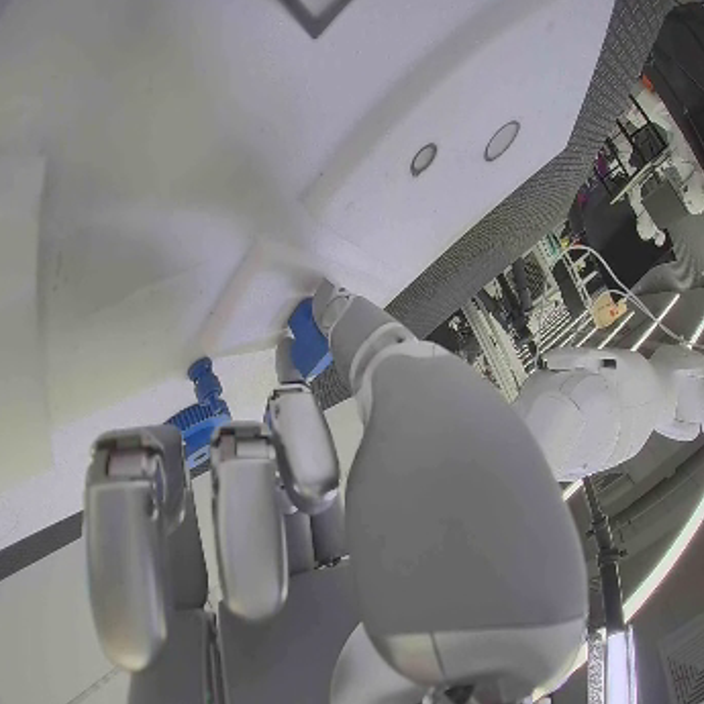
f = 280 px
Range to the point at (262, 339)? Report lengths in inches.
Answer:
5.9in from the camera.
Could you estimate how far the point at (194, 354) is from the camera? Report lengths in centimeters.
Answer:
Depth: 11.9cm.
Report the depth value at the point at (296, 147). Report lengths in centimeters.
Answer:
7.1cm from the camera.
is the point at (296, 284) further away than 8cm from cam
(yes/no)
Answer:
Yes
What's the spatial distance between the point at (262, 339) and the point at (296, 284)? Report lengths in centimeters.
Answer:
3.8cm
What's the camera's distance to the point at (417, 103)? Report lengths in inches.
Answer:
About 3.0in.
